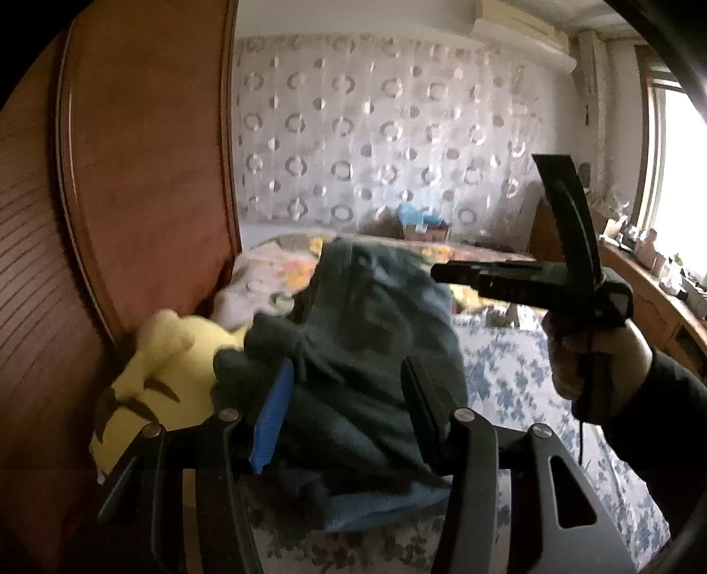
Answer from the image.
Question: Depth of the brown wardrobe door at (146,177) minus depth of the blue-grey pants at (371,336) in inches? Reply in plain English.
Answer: About 12.1 inches further away.

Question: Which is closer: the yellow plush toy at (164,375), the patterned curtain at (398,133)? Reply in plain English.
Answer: Closer: the yellow plush toy

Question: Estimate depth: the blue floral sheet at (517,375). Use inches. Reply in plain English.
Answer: Approximately 11.6 inches.

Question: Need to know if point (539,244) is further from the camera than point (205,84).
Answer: yes

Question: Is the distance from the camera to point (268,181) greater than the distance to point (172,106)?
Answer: yes

